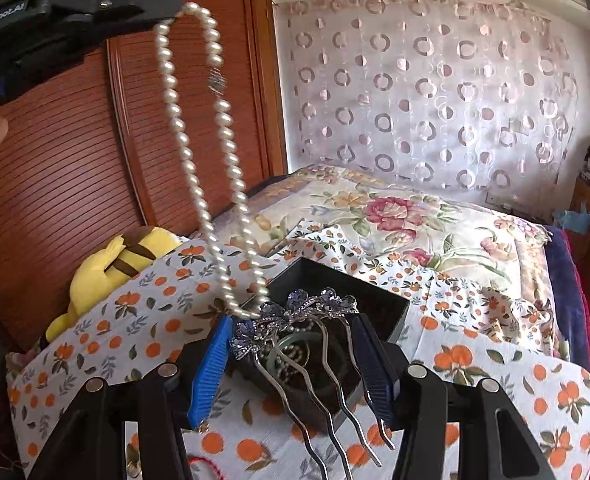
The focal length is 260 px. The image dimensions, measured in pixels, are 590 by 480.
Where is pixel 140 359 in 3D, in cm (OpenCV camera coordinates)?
(-17.8, 13.5, 24.0)

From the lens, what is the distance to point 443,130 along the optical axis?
153.3 centimetres

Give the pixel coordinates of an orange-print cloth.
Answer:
(513, 375)

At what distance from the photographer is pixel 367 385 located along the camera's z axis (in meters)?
0.083

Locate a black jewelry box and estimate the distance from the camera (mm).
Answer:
[383,304], 229 mm

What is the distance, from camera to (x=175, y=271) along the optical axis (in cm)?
37.8

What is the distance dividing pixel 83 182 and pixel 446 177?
2122mm

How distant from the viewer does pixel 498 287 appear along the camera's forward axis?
23.98 inches

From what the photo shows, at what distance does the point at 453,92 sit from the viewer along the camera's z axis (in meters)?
1.349

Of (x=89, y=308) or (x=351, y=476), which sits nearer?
(x=351, y=476)

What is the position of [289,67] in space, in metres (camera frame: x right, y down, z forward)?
(-0.046, -1.481, 1.892)

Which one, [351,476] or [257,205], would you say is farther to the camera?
[257,205]

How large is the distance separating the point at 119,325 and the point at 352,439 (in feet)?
1.039

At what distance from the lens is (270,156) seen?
1.361 m

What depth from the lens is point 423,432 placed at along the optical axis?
4.6 cm

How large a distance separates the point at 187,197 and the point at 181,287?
739mm

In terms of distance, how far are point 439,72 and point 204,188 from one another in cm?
169.1

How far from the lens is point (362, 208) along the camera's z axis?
43.00 inches

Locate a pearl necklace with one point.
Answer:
(182, 138)

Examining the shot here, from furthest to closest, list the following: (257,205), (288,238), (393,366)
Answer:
(257,205) > (288,238) > (393,366)
